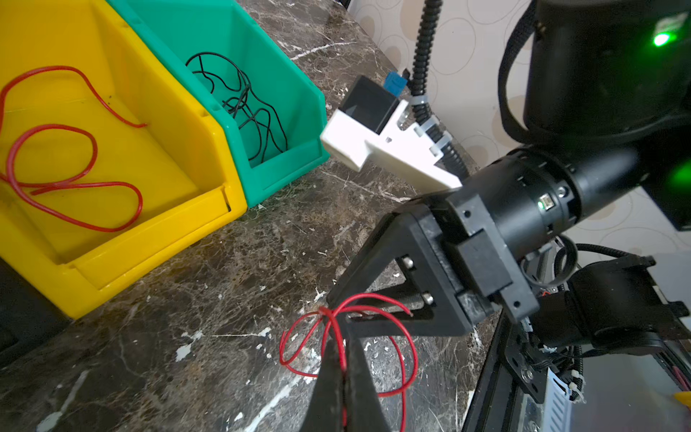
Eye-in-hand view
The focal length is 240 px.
Answer this for the image: point (258, 108) closer to the camera than point (67, 386)? True or false?
false
What is the depth value of point (95, 324)? (Unit: centimetres)
15.7 cm
How long would a straight line from point (342, 219) to point (261, 143) be? (Unit: centimetres)
12.5 cm
How much farther away does point (261, 143) sit than point (217, 366)? (Unit: centimetres)
10.4 cm
the depth at point (342, 219)? (Unit: centimetres)
29.4 cm
Now find how far point (446, 345) is from point (258, 108). (Unit: centimetres)
34.7 cm
